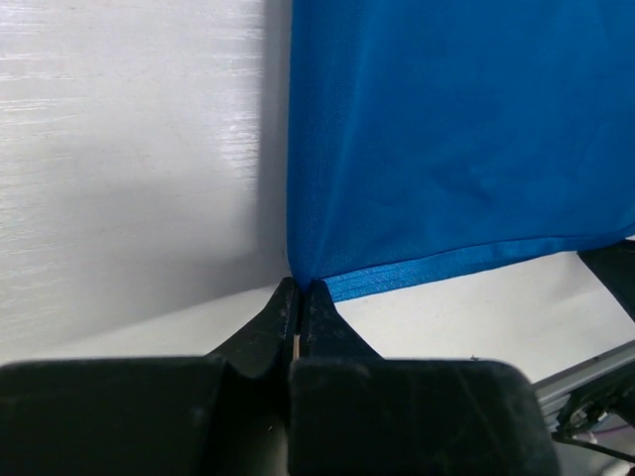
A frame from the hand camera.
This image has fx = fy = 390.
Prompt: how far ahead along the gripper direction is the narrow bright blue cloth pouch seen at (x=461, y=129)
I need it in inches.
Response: Approximately 1.9 in.

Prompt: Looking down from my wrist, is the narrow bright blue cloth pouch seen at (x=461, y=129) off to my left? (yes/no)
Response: no

